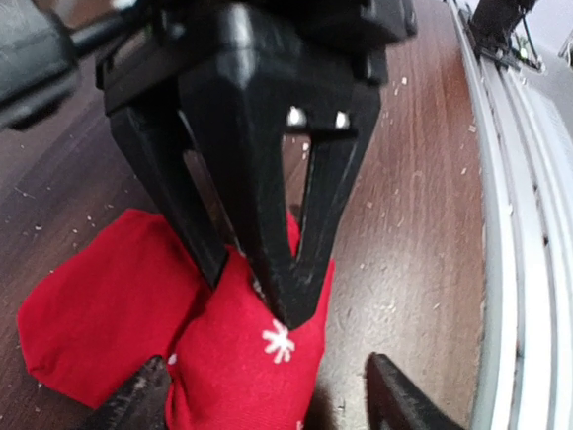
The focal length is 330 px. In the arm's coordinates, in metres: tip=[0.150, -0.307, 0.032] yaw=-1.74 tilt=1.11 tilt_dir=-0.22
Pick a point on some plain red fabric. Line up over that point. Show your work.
Plain red fabric: at (130, 301)
Spot straight below the gripper: (269, 372)
Offset right in the picture ≈ -0.048 m
Offset up in the picture ≈ 0.022 m
Picture right, in the arm's axes = (cos(yaw), sin(yaw)) = (cos(-1.74), sin(-1.74)) = (-0.168, -0.986)
Picture up, in the arm's axes = (-sin(yaw), cos(yaw)) = (0.986, -0.168)
Move = offset right × picture right + offset up × picture up = -0.048 × (-0.168, -0.986) + 0.022 × (0.986, -0.168) = (0.030, 0.044) m
Goal = tip + move = (0.150, -0.307) + (0.030, 0.044) = (0.180, -0.263) m
Distance to move = √(0.030² + 0.044²) = 0.053 m
Lined up before moving (within 0.02 m)? 0.053 ≥ 0.02, so no
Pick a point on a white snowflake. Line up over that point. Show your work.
White snowflake: at (282, 345)
Spot straight below the gripper: (269, 372)
Offset right in the picture ≈ 0.003 m
Offset up in the picture ≈ 0.006 m
Picture right, in the arm's axes = (cos(yaw), sin(yaw)) = (cos(-1.74), sin(-1.74)) = (-0.168, -0.986)
Picture up, in the arm's axes = (-sin(yaw), cos(yaw)) = (0.986, -0.168)
Move = offset right × picture right + offset up × picture up = 0.003 × (-0.168, -0.986) + 0.006 × (0.986, -0.168) = (0.005, -0.004) m
Goal = tip + move = (0.150, -0.307) + (0.005, -0.004) = (0.155, -0.311) m
Distance to move = √(0.005² + (-0.004)²) = 0.006 m
Lined up before moving (within 0.02 m)? 0.006 < 0.02, so yes
